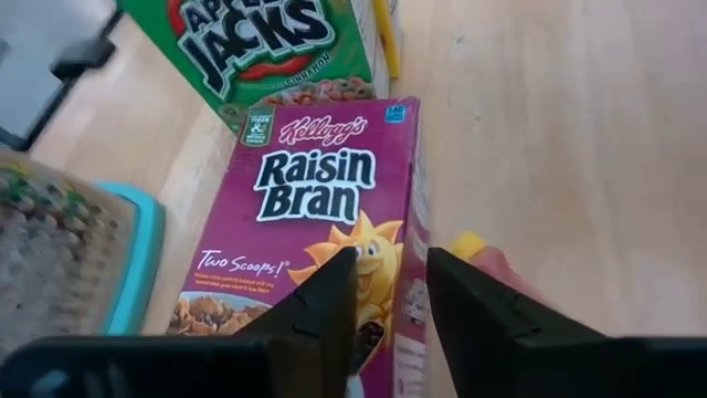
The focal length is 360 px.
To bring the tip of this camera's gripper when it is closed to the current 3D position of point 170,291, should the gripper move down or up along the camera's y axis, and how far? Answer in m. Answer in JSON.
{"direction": "down", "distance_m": 0.025}

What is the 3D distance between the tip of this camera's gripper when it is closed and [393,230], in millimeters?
10

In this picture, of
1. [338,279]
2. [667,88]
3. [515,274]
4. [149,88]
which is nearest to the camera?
[338,279]

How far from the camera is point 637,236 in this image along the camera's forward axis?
0.131m

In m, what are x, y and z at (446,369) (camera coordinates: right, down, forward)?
(0.033, 0.060, 0.127)

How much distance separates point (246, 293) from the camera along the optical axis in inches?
4.46

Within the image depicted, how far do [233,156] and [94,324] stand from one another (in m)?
0.097

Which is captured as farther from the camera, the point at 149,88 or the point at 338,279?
the point at 149,88

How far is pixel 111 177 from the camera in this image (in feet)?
0.711

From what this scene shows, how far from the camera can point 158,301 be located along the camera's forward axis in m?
0.169

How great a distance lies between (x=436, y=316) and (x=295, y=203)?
6.0cm

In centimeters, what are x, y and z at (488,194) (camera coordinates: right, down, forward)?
(5.7, -0.3, 15.3)

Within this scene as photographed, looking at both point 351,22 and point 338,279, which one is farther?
point 351,22

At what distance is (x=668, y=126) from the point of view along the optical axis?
0.484 feet

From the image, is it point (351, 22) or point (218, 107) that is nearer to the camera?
point (351, 22)

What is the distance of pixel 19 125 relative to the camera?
269 mm

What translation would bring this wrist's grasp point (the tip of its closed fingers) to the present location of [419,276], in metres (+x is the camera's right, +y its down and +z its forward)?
(0.012, 0.008, 0.014)

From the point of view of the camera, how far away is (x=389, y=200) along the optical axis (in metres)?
0.116

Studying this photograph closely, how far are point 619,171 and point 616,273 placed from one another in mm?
43

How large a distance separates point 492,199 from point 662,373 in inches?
4.80

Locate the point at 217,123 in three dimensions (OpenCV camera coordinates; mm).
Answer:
(-84, -47, 217)

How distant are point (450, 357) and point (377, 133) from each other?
0.078m

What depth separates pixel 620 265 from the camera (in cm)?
12.8

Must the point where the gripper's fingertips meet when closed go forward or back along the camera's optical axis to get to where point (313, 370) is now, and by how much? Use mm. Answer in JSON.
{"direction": "back", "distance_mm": 58}

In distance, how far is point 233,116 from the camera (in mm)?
164

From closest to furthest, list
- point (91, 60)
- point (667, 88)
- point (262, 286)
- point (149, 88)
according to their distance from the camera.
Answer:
point (262, 286), point (667, 88), point (149, 88), point (91, 60)

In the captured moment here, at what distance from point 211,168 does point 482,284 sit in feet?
0.550
